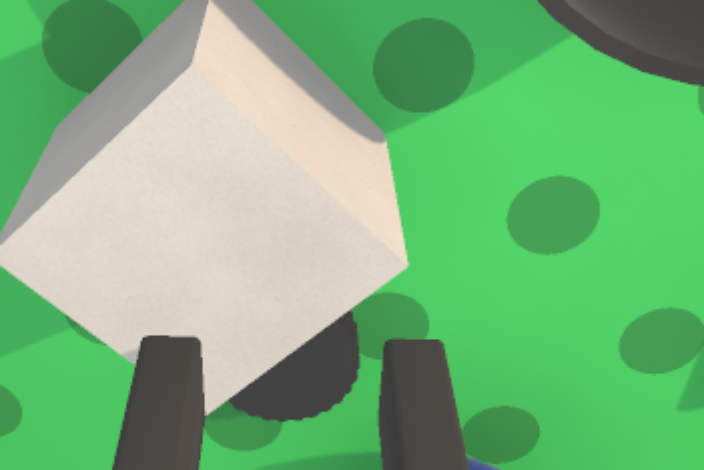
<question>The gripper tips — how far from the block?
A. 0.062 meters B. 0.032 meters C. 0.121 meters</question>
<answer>B</answer>
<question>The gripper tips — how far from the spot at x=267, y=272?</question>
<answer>0.022 meters</answer>
